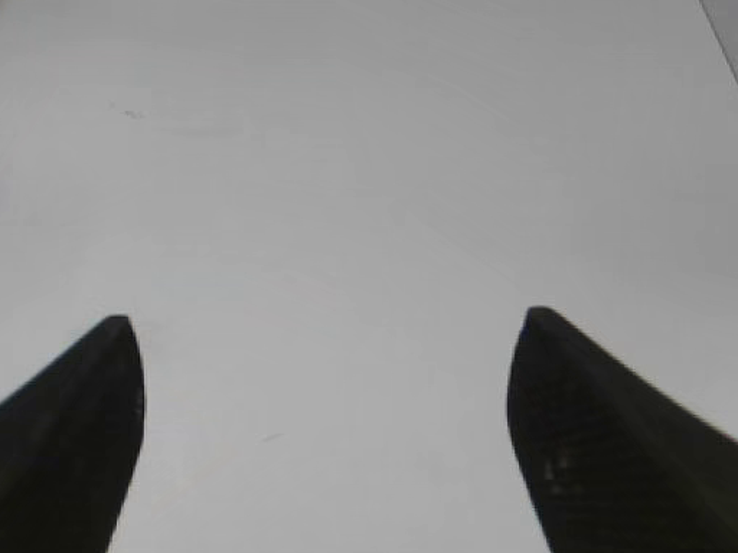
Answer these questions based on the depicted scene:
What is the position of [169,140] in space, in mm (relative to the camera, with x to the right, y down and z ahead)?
(-120, -82, 418)

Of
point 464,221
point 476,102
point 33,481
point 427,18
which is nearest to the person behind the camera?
point 33,481

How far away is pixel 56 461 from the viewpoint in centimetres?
8.5

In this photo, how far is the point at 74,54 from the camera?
451mm

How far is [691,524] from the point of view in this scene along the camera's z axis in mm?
72

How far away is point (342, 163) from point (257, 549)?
21.9 centimetres

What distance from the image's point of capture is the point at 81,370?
9.6 cm

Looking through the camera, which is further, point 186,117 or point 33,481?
point 186,117

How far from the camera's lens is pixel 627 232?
41.1cm

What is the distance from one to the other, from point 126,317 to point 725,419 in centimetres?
29.4

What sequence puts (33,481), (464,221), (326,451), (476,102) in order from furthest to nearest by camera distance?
(476,102) → (464,221) → (326,451) → (33,481)

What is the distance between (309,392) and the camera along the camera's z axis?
33.9 cm

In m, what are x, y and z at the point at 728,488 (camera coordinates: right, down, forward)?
(0.036, 0.021, 0.074)

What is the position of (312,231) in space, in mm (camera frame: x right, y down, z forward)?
(-32, -25, 390)

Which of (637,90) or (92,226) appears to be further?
(637,90)

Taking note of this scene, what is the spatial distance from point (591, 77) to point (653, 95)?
4.2 centimetres

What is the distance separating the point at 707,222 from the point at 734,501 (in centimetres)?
38.8

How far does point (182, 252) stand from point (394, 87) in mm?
184

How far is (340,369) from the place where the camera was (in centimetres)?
34.7

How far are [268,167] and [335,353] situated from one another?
127mm

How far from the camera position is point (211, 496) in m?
0.31

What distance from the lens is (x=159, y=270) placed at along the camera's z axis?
368 millimetres

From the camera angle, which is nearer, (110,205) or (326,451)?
(326,451)
